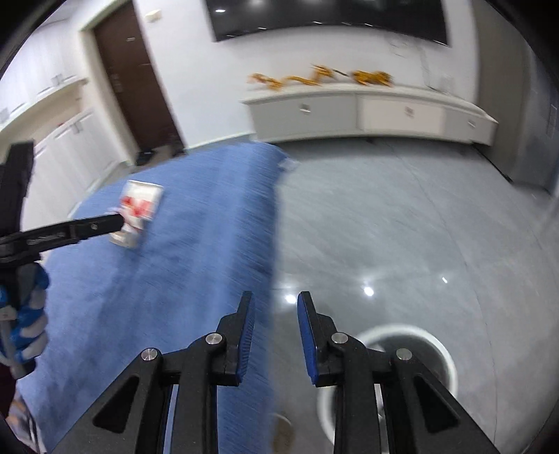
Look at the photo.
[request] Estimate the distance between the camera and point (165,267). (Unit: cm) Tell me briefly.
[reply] About 22.2 cm from the camera.
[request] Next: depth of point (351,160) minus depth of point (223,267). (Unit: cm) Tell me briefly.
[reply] 88.8 cm, approximately.
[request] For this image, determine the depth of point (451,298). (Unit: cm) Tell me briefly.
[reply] 52.7 cm, roughly.
